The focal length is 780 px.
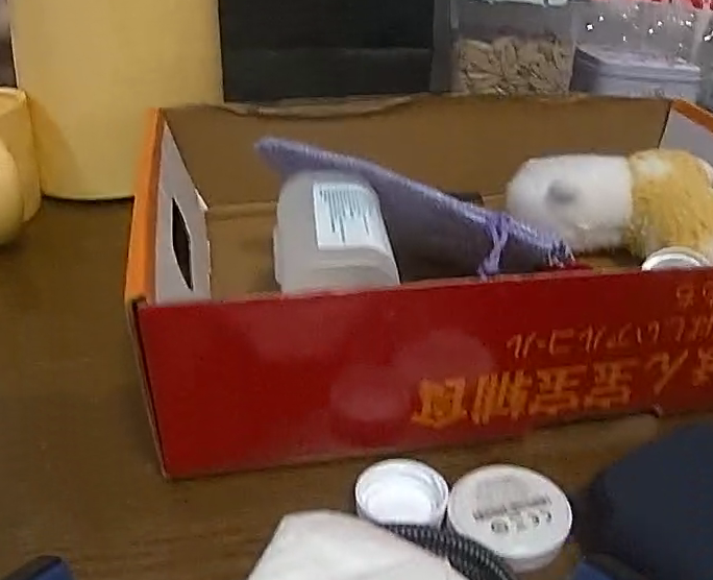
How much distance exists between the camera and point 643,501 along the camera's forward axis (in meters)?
0.22

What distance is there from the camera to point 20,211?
397 mm

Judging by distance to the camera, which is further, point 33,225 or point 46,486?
point 33,225

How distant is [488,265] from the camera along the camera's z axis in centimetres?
28.7

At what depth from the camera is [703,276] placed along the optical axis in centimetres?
25.4

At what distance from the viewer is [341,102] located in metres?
0.43

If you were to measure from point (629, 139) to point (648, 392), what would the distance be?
24.8cm

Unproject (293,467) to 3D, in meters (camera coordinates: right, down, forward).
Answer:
(-0.022, 0.061, 0.264)

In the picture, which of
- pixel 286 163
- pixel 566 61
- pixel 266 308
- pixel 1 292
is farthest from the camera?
pixel 566 61

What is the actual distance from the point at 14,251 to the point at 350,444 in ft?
0.87

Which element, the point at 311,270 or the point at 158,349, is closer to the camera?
the point at 158,349

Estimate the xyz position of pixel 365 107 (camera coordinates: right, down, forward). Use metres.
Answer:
(0.005, -0.104, 0.436)

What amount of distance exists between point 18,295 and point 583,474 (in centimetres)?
28.4

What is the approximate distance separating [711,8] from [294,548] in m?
0.69

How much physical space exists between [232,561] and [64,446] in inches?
3.48

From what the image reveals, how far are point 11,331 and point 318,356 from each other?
0.18 metres

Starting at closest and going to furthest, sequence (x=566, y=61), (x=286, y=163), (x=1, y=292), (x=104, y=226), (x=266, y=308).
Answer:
(x=266, y=308) → (x=286, y=163) → (x=1, y=292) → (x=104, y=226) → (x=566, y=61)

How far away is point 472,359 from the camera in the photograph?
25.1 centimetres

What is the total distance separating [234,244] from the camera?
0.42 metres

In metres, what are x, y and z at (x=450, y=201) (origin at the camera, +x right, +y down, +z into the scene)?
(0.038, -0.035, 0.309)

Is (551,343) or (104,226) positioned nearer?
(551,343)

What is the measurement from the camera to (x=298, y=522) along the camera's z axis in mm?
211

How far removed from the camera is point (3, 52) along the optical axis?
537 millimetres
